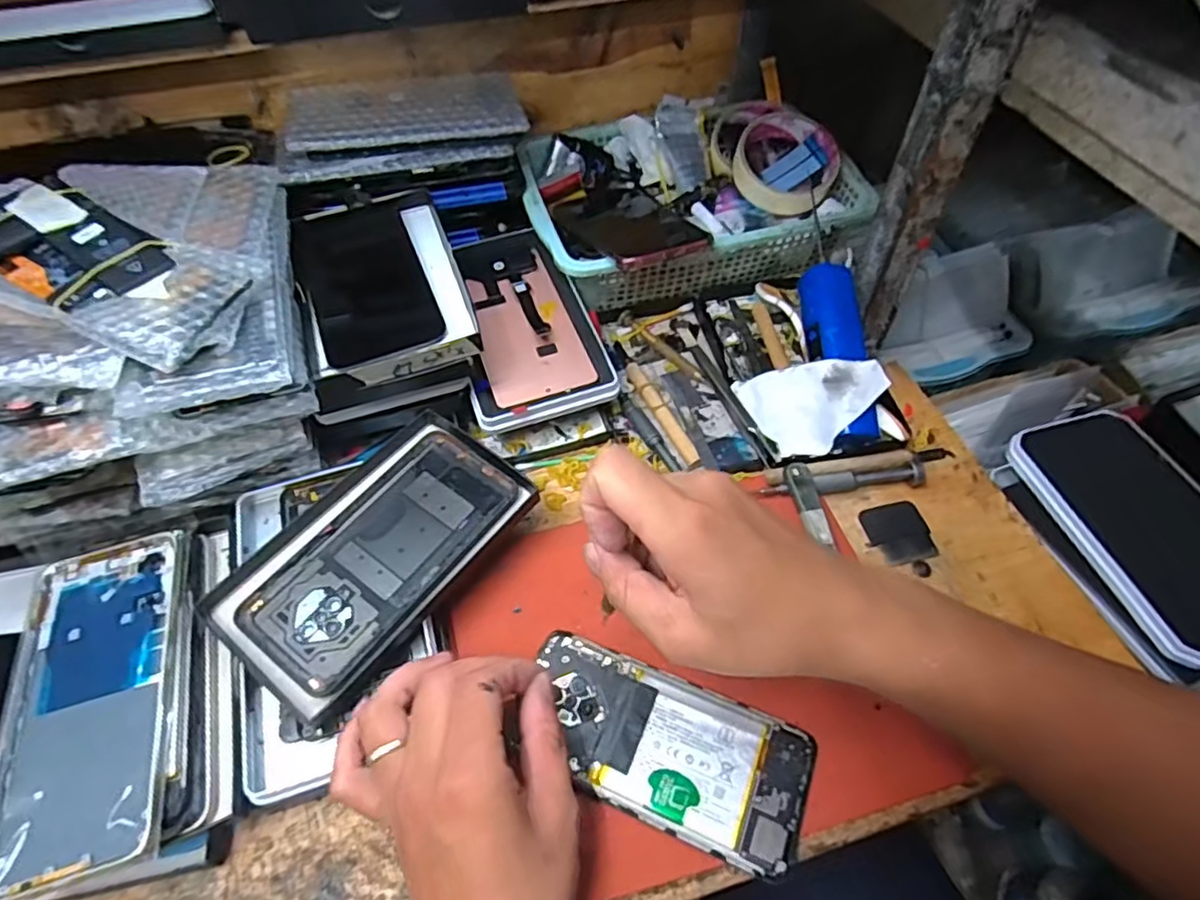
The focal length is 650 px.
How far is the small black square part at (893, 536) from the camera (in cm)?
42.6
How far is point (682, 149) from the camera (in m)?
0.523
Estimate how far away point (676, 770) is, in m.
0.337
